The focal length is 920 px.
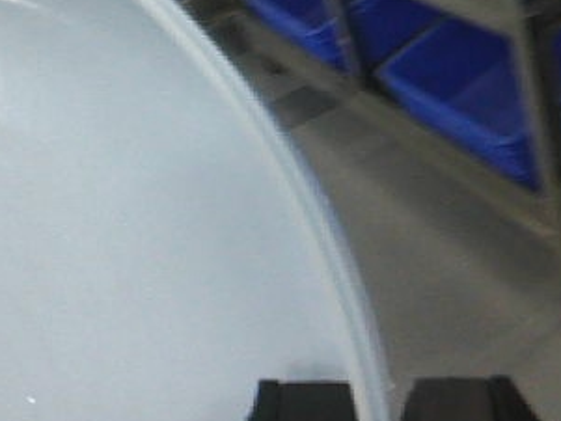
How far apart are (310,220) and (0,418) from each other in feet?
0.235

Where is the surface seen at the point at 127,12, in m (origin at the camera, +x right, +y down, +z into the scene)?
(-0.023, -0.030, 0.141)

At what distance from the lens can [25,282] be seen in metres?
0.161

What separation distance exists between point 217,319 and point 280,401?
0.127 ft

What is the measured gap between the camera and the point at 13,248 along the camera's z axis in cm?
16.1

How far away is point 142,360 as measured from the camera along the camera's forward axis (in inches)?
6.09

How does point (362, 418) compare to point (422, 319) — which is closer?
point (362, 418)

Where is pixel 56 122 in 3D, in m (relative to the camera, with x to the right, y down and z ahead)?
(-0.036, -0.015, 0.156)

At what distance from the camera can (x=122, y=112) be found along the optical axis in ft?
0.491

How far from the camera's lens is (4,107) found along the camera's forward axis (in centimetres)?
15.9

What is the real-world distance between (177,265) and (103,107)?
28 millimetres

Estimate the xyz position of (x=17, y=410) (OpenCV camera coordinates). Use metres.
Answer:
(-0.044, 0.034, 0.162)

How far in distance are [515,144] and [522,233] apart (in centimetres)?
25.7

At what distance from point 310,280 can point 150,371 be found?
35 mm

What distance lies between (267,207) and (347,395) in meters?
0.037

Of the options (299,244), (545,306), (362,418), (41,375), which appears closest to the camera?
(362,418)

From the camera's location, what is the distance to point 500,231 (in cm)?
163.6

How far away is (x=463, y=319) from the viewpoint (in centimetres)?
148.7

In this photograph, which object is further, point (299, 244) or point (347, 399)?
point (299, 244)

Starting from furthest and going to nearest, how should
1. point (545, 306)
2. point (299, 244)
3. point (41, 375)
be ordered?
point (545, 306), point (41, 375), point (299, 244)

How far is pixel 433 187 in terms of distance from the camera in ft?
5.955

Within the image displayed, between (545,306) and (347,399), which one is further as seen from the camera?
(545,306)

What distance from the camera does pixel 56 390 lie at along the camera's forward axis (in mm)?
160
